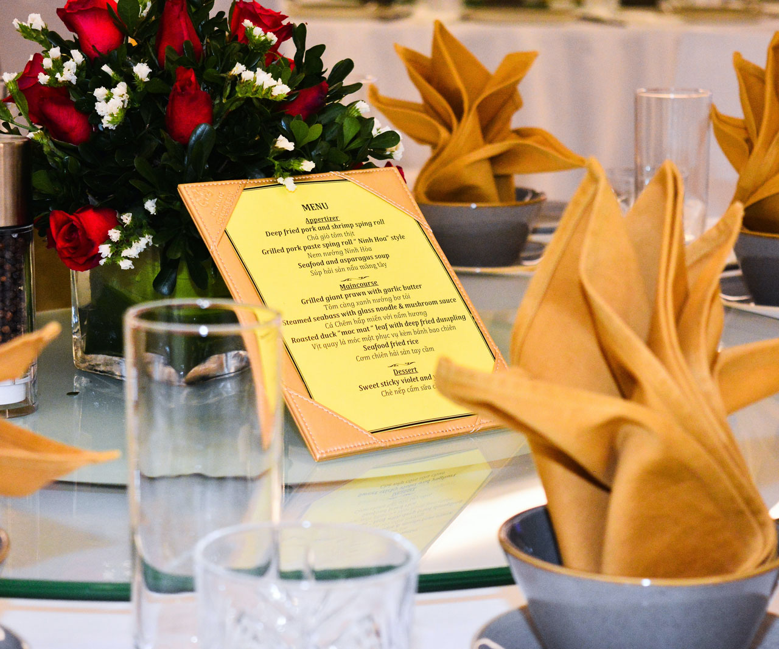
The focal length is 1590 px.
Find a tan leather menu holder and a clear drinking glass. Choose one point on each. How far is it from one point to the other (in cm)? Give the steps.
Tan leather menu holder: pixel (347, 301), depth ≈ 110.9 cm
Clear drinking glass: pixel (676, 144), depth ≈ 141.3 cm
Offset in the image plane ≈ 31.9 cm
Depth offset = 141.3 - 110.9 = 30.4 cm
Straight-line distance = sqrt(offset in the image plane^2 + depth offset^2) = sqrt(31.9^2 + 30.4^2) = 44.1 cm
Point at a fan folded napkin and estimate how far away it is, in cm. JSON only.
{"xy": [470, 124], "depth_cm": 143.5}
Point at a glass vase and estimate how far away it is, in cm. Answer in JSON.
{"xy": [112, 305], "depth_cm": 116.9}
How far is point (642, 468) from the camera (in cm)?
82.2
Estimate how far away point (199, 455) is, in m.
0.855
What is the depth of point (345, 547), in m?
0.799
